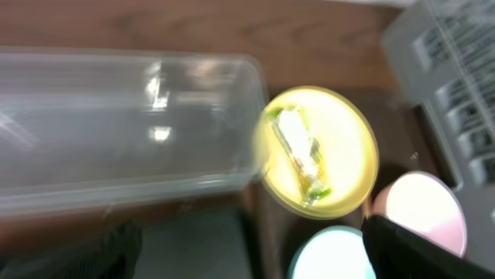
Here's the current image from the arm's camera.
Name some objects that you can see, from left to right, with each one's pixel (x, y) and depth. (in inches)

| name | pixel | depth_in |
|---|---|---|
| clear plastic container | [80, 129] | 12.1 |
| light blue cup | [336, 252] | 12.5 |
| yellow bowl | [347, 141] | 15.2 |
| pink cup | [418, 201] | 14.4 |

